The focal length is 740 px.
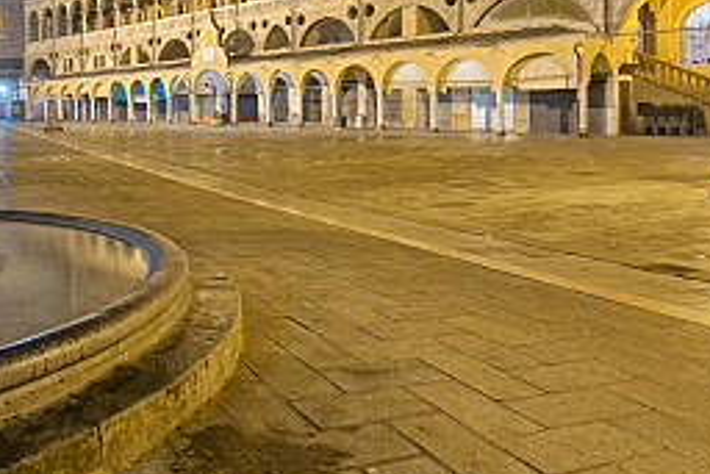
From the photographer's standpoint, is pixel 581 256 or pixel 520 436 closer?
pixel 520 436

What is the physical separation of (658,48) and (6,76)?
5690 cm

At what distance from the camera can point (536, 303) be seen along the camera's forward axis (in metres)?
5.02

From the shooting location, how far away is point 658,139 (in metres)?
24.6

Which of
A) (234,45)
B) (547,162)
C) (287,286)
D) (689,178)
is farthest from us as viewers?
(234,45)

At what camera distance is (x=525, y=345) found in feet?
13.8

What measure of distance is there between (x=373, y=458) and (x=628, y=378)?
1.49 meters

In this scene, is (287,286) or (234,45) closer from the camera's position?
(287,286)

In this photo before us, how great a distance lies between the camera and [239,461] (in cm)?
273

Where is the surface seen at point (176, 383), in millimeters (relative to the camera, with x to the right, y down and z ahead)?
(-716, 559, 2967)

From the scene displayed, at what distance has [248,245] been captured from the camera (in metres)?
6.79

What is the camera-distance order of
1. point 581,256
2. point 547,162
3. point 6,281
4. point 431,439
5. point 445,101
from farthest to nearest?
point 445,101
point 547,162
point 581,256
point 6,281
point 431,439

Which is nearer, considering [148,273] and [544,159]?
[148,273]

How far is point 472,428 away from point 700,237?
5.20m

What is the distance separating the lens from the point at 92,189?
11213mm

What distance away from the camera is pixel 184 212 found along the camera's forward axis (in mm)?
8930

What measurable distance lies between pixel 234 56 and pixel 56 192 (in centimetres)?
3008

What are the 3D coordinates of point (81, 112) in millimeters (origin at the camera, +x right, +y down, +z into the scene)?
(-21968, -9940, 56166)

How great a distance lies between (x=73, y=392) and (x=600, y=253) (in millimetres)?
4865

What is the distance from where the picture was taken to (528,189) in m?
11.1

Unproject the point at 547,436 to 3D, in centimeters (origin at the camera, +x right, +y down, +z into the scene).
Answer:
(68, 70, 312)

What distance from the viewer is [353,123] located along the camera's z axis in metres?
36.8

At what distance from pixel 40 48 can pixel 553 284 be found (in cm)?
6068
